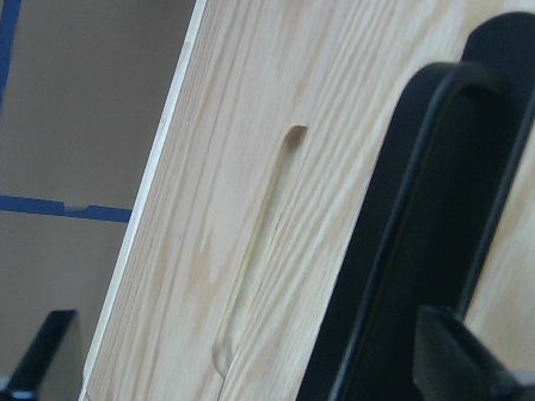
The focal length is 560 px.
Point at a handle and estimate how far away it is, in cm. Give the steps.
Location: (463, 116)
Opposite edges: (354, 228), (479, 271)
Size in the image = √((479 - 354)² + (271 - 228)²) = 132 px
True size ≈ 3.8 cm
Depth = focal length · true size / size in the image = 560 · 3.8 / 132 = 16.1 cm
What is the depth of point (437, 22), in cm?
19.4
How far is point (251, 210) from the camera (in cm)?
26.7
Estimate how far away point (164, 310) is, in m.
0.32
